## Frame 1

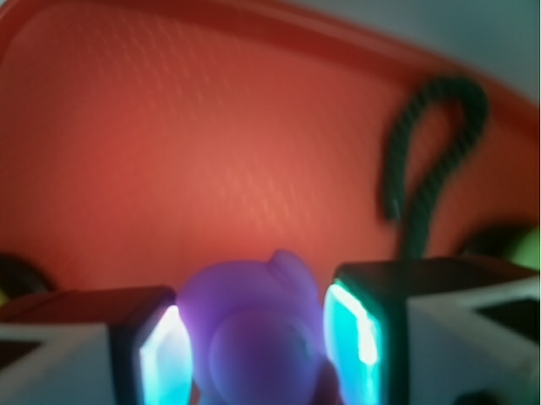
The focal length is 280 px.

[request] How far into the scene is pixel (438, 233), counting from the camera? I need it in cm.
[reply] 15.0 centimetres
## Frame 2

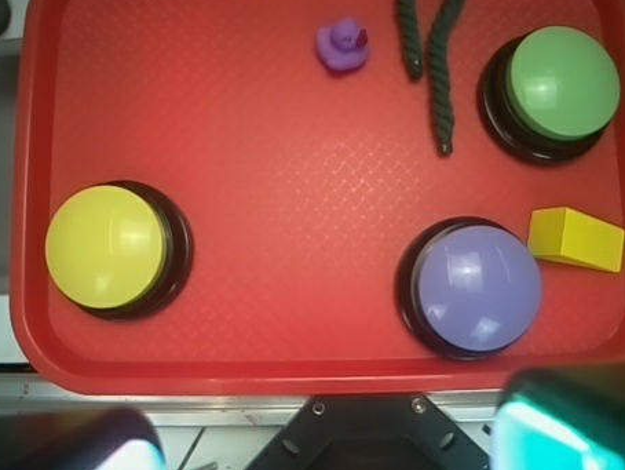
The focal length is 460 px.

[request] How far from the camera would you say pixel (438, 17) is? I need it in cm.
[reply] 30.8 centimetres
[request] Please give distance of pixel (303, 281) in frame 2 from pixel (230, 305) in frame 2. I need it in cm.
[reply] 4.9 centimetres
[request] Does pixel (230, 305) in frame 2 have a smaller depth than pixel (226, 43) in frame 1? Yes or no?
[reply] No
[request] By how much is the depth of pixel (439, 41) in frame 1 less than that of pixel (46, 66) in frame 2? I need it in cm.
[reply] 16.1 centimetres
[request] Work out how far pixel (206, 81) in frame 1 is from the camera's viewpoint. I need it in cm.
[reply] 15.0 centimetres
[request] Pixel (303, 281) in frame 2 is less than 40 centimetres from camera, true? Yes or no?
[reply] Yes
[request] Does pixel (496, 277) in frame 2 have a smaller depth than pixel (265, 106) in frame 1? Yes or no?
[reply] No
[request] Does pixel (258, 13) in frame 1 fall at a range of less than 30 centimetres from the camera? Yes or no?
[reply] Yes
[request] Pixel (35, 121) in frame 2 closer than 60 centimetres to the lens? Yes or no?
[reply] Yes
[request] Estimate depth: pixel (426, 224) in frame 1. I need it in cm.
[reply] 15.0 centimetres
